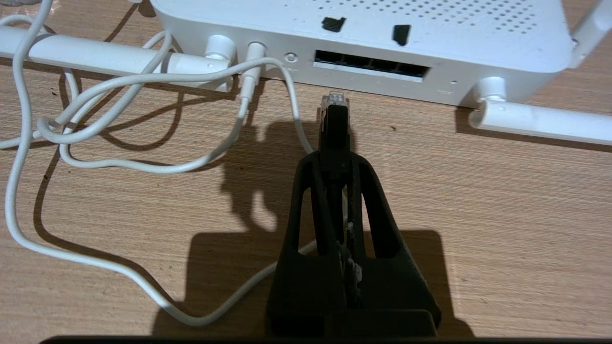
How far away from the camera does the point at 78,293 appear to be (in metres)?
0.13

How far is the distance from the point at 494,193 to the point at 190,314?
0.505 ft

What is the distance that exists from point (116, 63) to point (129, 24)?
56mm

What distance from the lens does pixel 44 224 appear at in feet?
0.44

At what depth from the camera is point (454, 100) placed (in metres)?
0.17

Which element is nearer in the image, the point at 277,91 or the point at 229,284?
the point at 229,284

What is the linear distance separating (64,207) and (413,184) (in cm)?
16.2

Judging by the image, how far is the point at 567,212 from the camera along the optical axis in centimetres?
15.7

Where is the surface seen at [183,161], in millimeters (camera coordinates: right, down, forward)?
(-58, -8, 150)

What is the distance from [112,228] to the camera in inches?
5.36

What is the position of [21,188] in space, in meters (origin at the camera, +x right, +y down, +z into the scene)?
(-0.127, 0.005, 0.140)

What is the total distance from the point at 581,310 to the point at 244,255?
0.15 meters

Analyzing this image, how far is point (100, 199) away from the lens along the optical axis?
0.14m

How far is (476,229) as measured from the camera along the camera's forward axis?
0.15 meters

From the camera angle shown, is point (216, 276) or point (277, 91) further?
point (277, 91)

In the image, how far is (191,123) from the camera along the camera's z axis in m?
0.16

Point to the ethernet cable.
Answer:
(335,102)

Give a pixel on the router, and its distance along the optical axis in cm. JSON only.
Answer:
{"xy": [430, 43], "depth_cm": 14.4}
